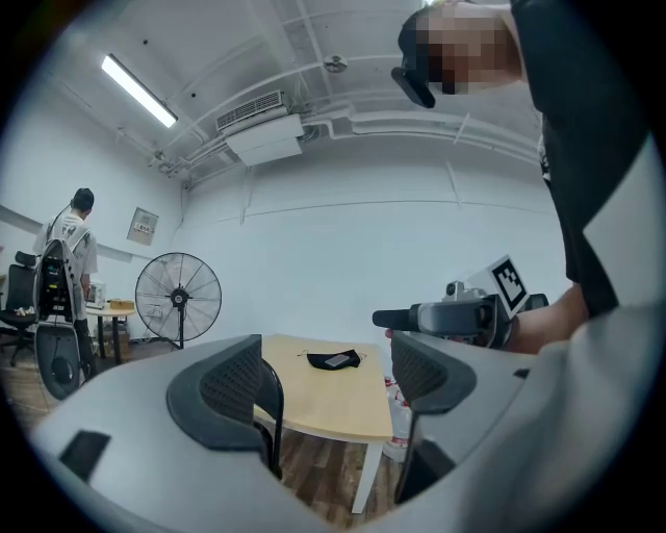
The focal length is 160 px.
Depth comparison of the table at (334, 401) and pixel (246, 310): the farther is pixel (246, 310).
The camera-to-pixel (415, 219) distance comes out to 1.53 m.
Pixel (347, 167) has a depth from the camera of 1.84 m.
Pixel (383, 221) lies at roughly 1.60 m from the camera.
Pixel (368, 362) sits 0.95 m from the camera.
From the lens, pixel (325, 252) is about 1.66 m away.
